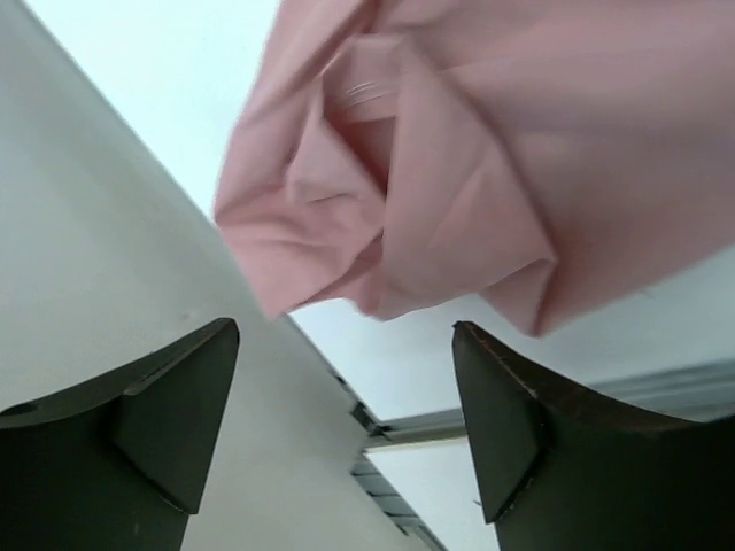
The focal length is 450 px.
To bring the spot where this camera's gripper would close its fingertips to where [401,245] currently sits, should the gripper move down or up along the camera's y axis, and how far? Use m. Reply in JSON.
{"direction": "up", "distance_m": 0.031}

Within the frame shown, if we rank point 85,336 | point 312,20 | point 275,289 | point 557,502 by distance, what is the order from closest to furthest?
1. point 557,502
2. point 312,20
3. point 275,289
4. point 85,336

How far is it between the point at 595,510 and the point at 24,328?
0.33 metres

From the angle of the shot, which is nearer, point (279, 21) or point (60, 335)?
point (279, 21)

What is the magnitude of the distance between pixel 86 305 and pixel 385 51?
0.26 m

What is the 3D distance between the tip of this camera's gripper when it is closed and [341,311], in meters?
0.15

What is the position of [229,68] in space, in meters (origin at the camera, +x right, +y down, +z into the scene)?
(-0.068, -0.111, 0.236)

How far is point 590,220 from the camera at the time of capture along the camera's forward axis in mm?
194

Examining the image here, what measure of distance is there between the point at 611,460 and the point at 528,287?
0.539 feet

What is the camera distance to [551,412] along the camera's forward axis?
2.92 inches

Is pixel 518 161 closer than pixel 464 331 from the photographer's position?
No

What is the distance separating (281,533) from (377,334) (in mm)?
183

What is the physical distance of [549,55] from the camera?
0.17 meters

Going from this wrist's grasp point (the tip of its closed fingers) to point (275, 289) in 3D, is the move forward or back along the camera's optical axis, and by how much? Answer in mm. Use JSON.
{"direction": "forward", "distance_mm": 92}

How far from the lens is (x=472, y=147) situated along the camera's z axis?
0.601ft

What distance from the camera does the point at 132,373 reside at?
97 millimetres

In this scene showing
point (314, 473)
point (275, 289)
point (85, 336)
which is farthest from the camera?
point (314, 473)

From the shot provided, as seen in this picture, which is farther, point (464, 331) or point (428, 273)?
point (428, 273)

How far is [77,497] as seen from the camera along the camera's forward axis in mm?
69

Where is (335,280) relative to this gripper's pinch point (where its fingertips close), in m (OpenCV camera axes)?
(-0.006, -0.016, 0.074)

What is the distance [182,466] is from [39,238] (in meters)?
0.27

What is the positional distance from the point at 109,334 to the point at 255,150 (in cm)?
18.7

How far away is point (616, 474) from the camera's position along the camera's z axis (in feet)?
0.18

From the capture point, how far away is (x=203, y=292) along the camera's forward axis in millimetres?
369

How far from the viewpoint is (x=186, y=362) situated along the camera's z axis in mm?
110

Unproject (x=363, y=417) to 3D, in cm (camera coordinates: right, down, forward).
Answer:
(0.4, 13.0, 42.7)

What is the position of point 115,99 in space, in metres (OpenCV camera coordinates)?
(-0.158, -0.118, 0.291)
